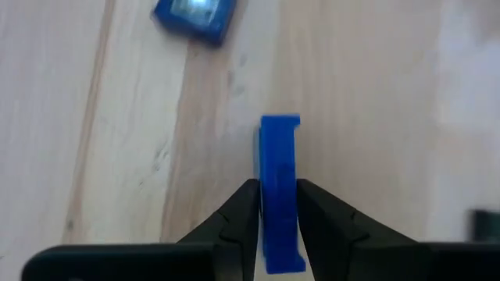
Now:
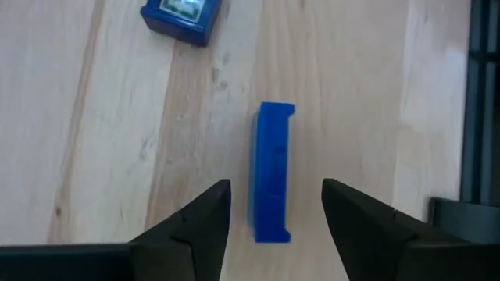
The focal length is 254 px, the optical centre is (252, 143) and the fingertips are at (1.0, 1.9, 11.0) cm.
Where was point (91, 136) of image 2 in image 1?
[102, 146]
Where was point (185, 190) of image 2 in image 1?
[201, 203]
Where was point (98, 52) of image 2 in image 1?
[110, 55]
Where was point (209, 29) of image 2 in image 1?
[224, 31]
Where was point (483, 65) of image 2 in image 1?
out of view
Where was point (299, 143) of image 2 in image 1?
[322, 149]
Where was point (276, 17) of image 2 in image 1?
[295, 16]
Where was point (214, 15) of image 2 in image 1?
[228, 17]
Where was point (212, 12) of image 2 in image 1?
[226, 14]
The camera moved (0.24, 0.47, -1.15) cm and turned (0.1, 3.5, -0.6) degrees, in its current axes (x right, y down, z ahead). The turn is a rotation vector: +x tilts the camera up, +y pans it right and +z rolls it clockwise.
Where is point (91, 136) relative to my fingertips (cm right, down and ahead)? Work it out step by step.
Match in image 1: (102, 146)
Lens distortion: small, but the parallax is too slight for a reliable depth
Estimated depth ≈ 14.1 cm
Right of the camera ≈ -9.1 cm
Down from the camera ≈ -0.4 cm
From the fingertips = (right, down, depth) − fingertips = (-9.1, -0.4, 14.1) − (1.0, 1.9, 11.0) = (-10.1, -2.3, 3.1) cm
If I closed now, would that point be between the fingertips? no
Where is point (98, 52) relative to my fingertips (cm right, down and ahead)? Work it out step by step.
Match in image 1: (110, 55)
Lens distortion: small
Corrected for the turn = (110, 55) rotated by (-0.1, -3.5, 0.6) degrees = (90, 51)
Shift in x = 90 − 98 = -8 px, too small to triangulate
Estimated depth ≈ 14.4 cm
Right of the camera = (x − centre x) × depth ÷ focal length = (98 − 252) × 14.4 ÷ 254 = -8.7 cm
Down from the camera = (y − centre y) × depth ÷ focal length = (52 − 143) × 14.4 ÷ 254 = -5.2 cm
From the fingertips = (right, down, depth) − fingertips = (-8.7, -5.2, 14.4) − (1.0, 1.9, 11.0) = (-9.7, -7.1, 3.4) cm
If I closed now, would that point be between the fingertips? no
